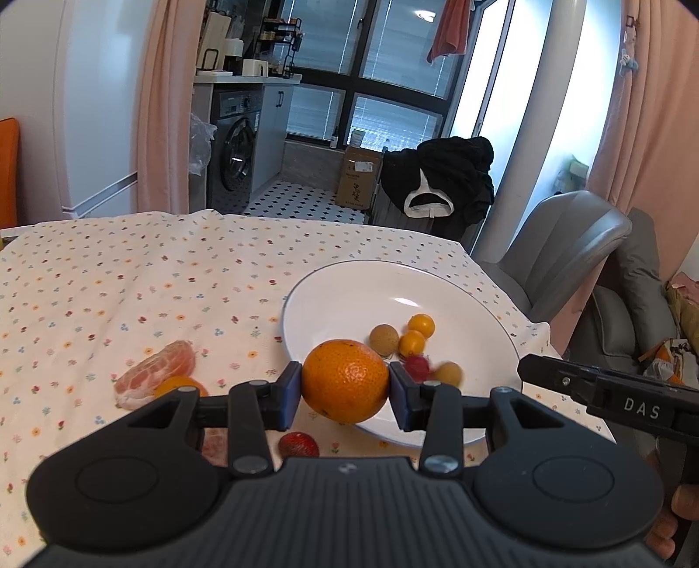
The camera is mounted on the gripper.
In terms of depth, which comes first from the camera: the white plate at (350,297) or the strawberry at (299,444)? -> The strawberry
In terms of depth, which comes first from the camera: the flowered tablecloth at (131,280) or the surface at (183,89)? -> The flowered tablecloth at (131,280)
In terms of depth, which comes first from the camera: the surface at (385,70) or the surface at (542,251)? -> The surface at (542,251)
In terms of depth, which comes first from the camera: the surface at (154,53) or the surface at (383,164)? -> The surface at (154,53)
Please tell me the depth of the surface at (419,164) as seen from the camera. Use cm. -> About 107.8 cm
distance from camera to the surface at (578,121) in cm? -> About 87.5 cm
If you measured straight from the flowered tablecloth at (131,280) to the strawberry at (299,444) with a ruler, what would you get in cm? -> About 23.9 cm
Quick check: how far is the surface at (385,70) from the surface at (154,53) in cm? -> About 200.6 cm
